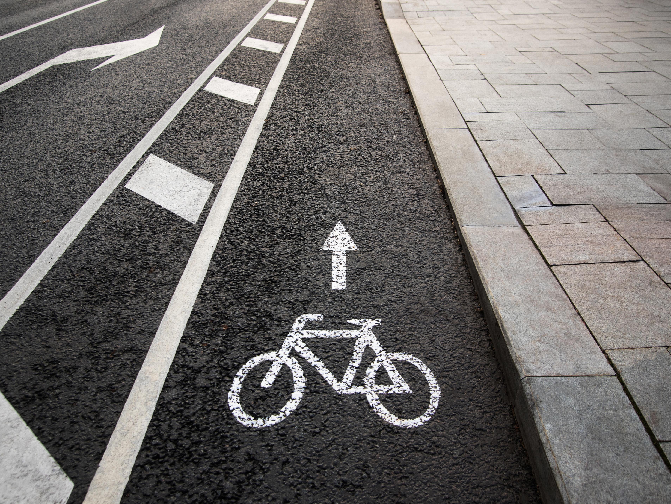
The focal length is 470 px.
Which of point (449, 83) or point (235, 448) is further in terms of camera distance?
point (449, 83)

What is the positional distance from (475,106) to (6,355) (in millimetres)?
5531

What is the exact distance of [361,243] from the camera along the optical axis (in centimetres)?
391

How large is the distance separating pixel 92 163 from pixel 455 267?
13.3ft

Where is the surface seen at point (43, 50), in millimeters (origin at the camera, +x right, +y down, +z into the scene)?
(-5309, -3650, 8517)

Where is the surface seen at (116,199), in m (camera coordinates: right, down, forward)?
(-2.14, -0.51, 4.58)

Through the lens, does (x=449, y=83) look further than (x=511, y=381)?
Yes

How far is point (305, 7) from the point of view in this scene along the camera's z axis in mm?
11903

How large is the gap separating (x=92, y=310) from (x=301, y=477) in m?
1.98

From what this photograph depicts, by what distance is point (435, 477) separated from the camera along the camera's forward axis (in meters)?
2.33

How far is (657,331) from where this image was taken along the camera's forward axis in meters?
2.86

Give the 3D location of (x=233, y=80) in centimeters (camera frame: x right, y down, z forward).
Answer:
(-160, -268, 733)

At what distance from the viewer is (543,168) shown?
183 inches

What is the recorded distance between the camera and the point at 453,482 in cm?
231

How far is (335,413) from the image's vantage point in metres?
2.62

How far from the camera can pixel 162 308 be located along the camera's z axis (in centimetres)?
335

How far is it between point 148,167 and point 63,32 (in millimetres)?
6606

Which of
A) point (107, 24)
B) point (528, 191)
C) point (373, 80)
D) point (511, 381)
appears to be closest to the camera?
point (511, 381)

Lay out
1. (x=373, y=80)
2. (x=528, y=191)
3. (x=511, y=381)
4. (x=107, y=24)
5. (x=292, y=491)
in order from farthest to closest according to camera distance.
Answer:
(x=107, y=24), (x=373, y=80), (x=528, y=191), (x=511, y=381), (x=292, y=491)

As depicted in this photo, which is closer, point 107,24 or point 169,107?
point 169,107

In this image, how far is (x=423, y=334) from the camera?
10.1ft

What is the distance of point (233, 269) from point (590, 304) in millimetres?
2572

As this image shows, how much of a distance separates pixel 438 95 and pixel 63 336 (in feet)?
17.4
